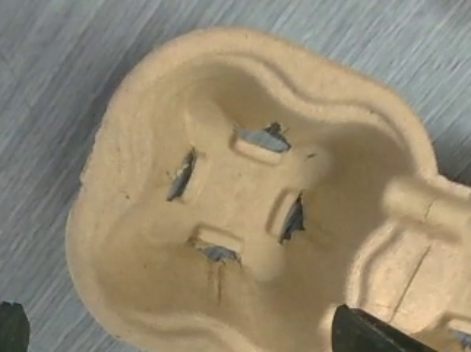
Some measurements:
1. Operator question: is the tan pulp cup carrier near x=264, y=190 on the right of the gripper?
yes
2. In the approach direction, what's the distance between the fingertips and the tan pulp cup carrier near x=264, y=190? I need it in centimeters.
approximately 7.3 centimeters
